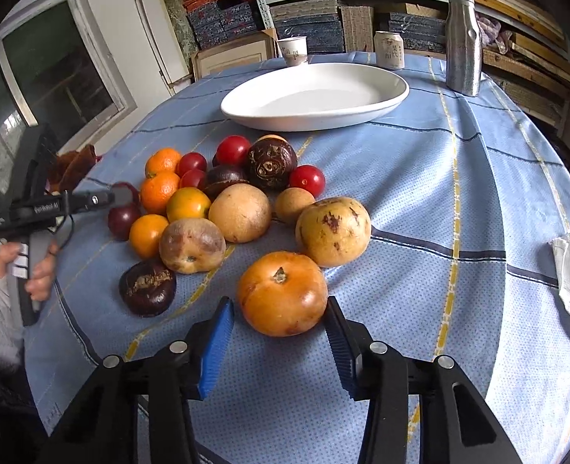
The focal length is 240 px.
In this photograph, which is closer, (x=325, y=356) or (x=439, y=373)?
(x=439, y=373)

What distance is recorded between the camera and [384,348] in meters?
0.068

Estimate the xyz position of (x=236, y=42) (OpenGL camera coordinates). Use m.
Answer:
(-0.292, 1.181, -1.096)

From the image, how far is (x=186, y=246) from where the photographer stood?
13.2 centimetres

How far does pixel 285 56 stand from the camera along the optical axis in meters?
0.454

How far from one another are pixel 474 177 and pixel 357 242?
0.479 ft

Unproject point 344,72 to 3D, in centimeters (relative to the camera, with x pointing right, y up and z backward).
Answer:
(10.2, 27.2, -32.8)

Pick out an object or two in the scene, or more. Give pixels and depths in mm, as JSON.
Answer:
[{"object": "white oval dish", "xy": [316, 92], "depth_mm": 314}, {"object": "blue checked tablecloth", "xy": [451, 195], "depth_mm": 151}, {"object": "orange persimmon-like fruit", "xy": [282, 292], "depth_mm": 98}]

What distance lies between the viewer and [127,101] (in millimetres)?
1062

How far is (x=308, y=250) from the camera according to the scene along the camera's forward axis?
0.400 feet

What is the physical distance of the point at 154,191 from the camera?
18.9 cm

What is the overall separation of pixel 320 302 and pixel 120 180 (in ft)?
1.211

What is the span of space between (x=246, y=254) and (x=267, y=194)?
2.27 inches

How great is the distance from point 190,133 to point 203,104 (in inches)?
5.91

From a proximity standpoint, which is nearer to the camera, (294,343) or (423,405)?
(423,405)

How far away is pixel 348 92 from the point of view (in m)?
0.295

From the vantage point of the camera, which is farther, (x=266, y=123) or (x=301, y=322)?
(x=266, y=123)

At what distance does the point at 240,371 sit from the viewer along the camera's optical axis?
10.6 cm
